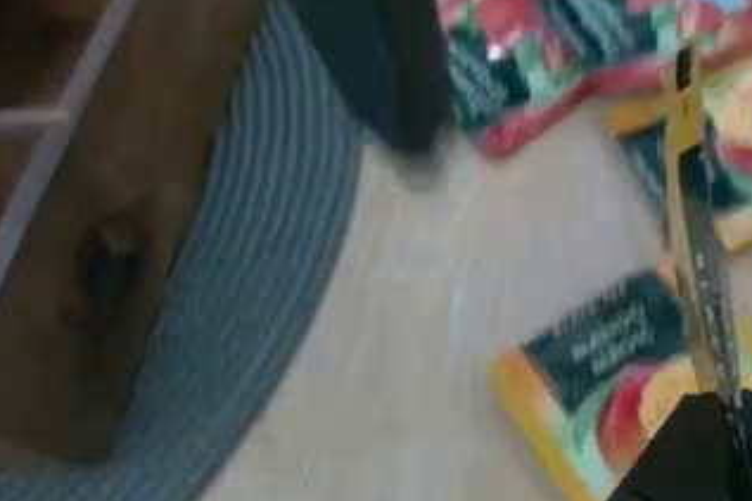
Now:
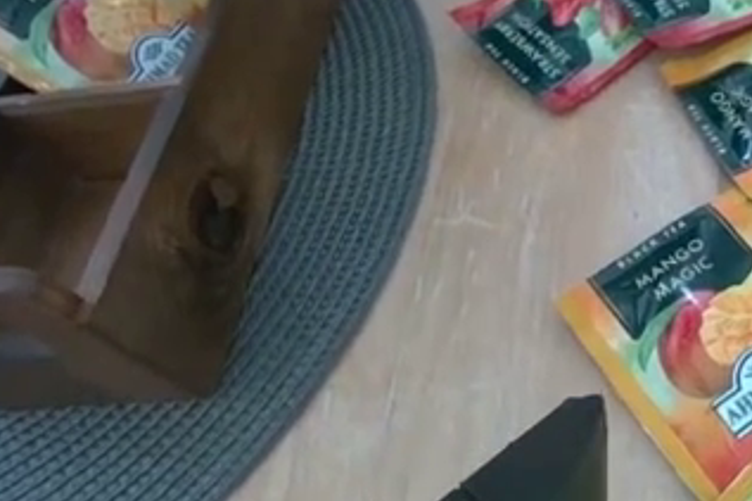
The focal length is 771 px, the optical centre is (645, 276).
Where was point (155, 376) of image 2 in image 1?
[31, 454]
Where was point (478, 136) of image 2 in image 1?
[406, 177]
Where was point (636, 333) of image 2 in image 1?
[572, 410]
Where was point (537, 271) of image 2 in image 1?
[467, 334]
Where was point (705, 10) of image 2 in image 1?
[653, 49]
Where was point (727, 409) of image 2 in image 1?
hidden
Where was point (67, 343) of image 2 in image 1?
out of view
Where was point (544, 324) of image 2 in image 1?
[473, 394]
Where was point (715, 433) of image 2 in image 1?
out of view
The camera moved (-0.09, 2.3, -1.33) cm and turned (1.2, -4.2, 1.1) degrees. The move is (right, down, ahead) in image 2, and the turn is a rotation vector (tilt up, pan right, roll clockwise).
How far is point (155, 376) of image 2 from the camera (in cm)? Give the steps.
In image 1: (31, 454)
Lens distortion: too large to triangulate
Estimated depth ≈ 20.9 cm
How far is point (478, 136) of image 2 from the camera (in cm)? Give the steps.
In image 1: (406, 177)
Lens distortion: small
With the camera's turn undone = (406, 177) rotated by (-1.2, 4.2, -1.1) degrees = (466, 199)
Disparity in y = 199 − 136 = 63 px
Pixels from centre = 199 − 276 = -77 px
Depth = (focal length × move down − pixels from centre × move ahead) ÷ disparity = (771 × 2.3 − (-77) × (-1.33)) ÷ 63 = (1773.3 − 102.41) ÷ 63 = 1670.89 ÷ 63 = 26.5 cm
